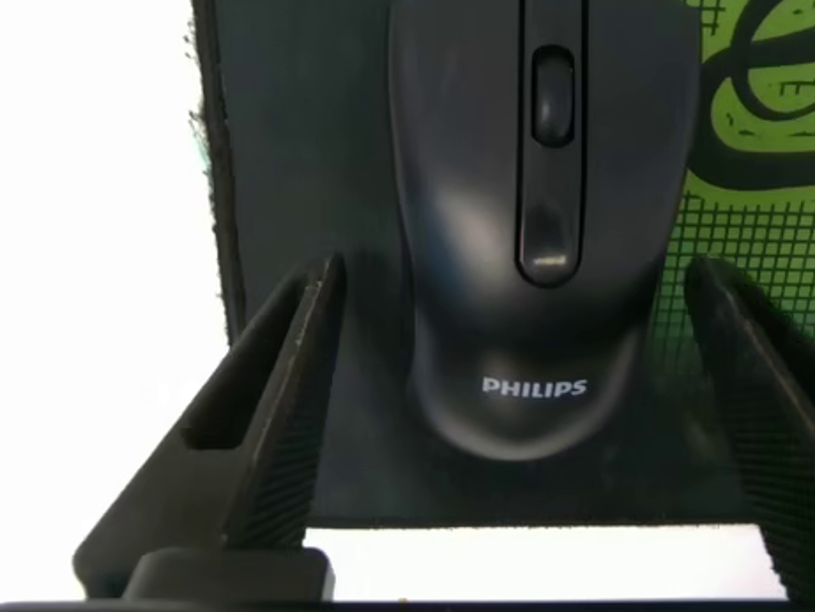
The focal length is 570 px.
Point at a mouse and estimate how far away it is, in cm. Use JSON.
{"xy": [545, 62], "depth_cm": 9.0}
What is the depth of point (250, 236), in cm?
13.3
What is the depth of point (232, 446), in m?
0.081
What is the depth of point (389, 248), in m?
0.135
